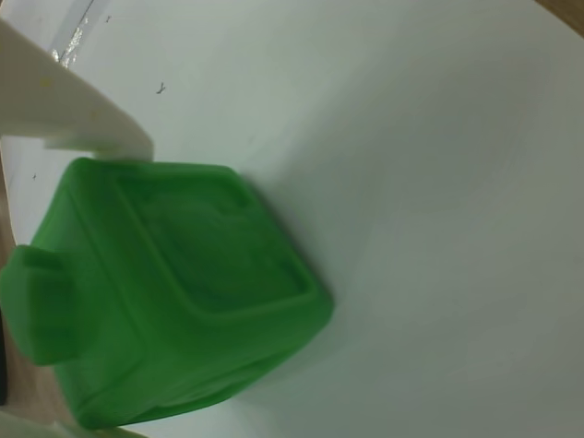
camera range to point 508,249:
133 millimeters
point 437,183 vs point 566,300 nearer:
point 566,300
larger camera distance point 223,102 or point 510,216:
point 223,102
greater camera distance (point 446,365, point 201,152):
point 201,152
